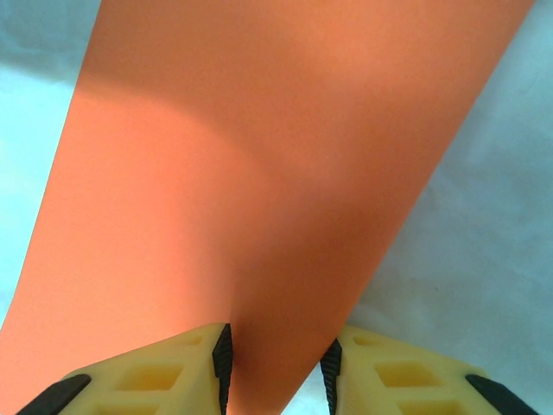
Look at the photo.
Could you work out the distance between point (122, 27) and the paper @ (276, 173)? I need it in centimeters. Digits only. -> 5.6
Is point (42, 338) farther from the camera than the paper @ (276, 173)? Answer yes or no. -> Yes.
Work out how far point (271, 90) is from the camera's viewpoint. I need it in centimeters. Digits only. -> 8.0
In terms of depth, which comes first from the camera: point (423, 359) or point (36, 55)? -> point (423, 359)
